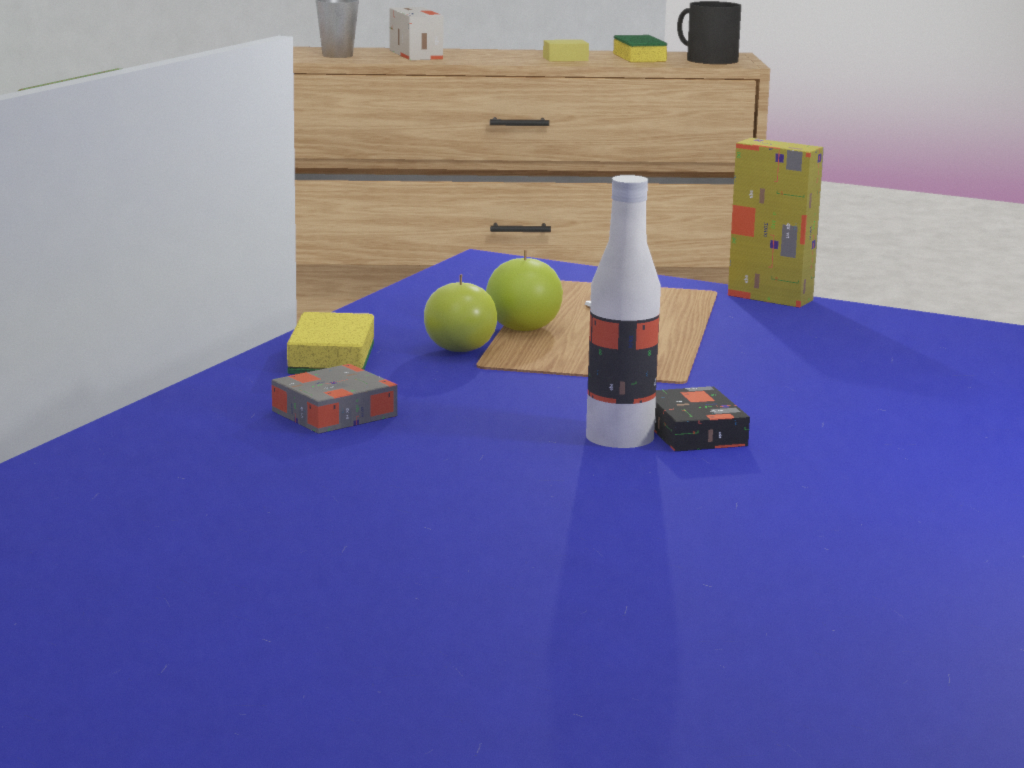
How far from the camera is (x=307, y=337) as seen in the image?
6.263 feet

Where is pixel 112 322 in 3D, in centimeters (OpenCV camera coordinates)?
(-44.2, -6.8, 219.0)

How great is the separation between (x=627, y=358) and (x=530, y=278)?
0.338 meters

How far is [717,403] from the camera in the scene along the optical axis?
175.3 centimetres

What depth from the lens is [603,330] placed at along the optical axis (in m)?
1.695

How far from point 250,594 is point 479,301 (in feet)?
1.982

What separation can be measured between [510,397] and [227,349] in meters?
0.661

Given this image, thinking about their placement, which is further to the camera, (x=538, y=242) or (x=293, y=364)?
(x=538, y=242)

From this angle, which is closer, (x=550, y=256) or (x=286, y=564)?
(x=286, y=564)

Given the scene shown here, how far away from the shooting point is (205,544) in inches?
58.82

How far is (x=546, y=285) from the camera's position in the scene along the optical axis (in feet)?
6.615

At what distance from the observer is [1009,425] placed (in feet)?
5.905

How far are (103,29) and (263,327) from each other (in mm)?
3412

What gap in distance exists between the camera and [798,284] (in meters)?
2.160

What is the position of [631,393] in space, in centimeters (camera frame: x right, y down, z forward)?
(10.3, 0.8, 170.6)

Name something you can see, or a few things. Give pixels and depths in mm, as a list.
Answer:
- bottle (624, 327): 1687 mm
- box (775, 221): 2156 mm

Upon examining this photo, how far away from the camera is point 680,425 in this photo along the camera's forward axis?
67.18 inches

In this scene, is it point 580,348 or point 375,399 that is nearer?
point 375,399
